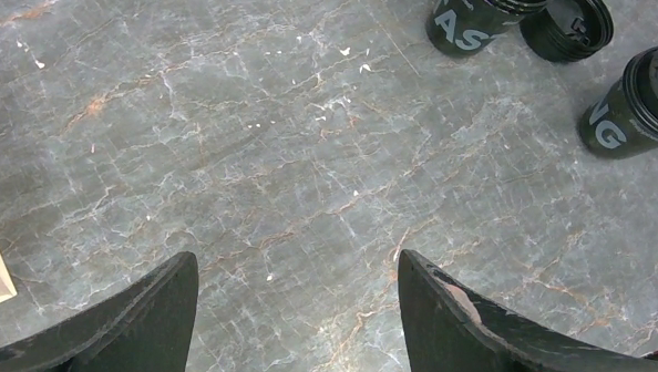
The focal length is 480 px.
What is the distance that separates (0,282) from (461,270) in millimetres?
363

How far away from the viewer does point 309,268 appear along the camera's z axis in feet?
1.288

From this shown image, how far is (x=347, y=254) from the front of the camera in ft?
1.330

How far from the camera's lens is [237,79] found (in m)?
0.427

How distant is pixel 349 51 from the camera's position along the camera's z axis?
0.468m

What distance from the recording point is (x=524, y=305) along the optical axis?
43.7 centimetres

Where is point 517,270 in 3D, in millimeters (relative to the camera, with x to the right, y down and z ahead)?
(172, 78, 445)

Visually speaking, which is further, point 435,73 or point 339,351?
point 435,73

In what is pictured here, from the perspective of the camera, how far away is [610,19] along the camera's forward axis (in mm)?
531

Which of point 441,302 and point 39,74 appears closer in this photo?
point 441,302

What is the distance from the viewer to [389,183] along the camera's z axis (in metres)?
0.436

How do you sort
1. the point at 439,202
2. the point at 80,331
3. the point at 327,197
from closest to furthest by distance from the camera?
1. the point at 80,331
2. the point at 327,197
3. the point at 439,202

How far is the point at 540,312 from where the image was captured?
438 mm

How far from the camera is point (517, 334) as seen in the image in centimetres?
8.5

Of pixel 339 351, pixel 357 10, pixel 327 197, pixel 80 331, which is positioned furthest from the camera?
pixel 357 10

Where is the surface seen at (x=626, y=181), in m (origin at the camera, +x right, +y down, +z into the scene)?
(0.308, -0.005, 0.512)

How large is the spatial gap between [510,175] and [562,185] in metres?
0.059

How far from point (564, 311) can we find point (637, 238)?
123mm

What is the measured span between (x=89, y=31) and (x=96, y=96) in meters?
0.062

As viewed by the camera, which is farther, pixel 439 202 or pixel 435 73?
pixel 435 73

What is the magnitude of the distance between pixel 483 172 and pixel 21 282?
0.403 meters

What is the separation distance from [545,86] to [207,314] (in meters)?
0.414

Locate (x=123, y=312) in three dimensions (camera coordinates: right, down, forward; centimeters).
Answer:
(-4.1, 2.5, 9.3)
